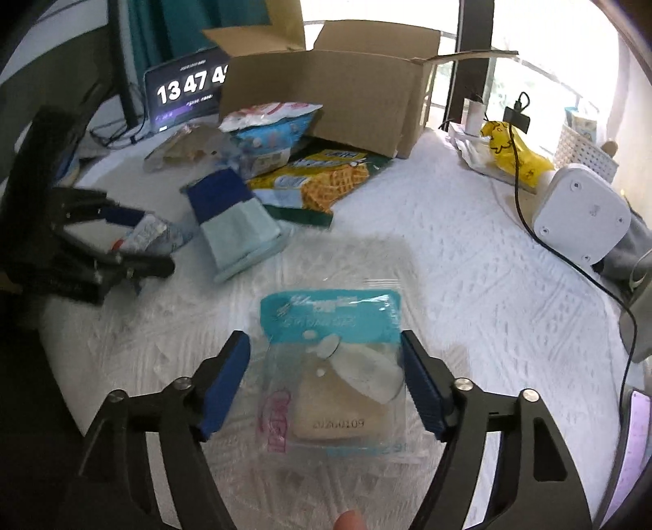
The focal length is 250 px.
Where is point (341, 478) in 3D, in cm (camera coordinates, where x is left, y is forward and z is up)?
(-0.9, 8.7, -9.9)

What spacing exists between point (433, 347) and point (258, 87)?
0.34 metres

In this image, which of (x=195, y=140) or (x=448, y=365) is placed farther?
(x=195, y=140)

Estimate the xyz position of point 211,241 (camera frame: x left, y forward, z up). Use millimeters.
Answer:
(79, 165, 19)

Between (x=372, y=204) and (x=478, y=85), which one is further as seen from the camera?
(x=478, y=85)

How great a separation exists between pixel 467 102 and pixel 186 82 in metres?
0.56

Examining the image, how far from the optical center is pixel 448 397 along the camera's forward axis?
0.07m

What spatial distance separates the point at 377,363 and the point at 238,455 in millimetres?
84

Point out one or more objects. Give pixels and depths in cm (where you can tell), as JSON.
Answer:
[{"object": "yellow bag", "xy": [529, 160]}, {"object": "white basket", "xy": [583, 142]}, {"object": "open cardboard box", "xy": [326, 88], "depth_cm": 22.5}]

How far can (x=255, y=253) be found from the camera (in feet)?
0.53

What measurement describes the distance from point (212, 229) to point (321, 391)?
0.441 ft

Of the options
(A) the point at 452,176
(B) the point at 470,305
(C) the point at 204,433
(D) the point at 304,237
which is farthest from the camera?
(A) the point at 452,176

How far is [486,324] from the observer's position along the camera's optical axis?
5.27 inches

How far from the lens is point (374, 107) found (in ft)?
0.71

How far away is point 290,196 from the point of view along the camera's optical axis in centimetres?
19.2

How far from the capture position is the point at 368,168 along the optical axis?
0.23 m

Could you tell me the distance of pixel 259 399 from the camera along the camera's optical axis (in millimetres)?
114

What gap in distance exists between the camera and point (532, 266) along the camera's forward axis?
162 millimetres
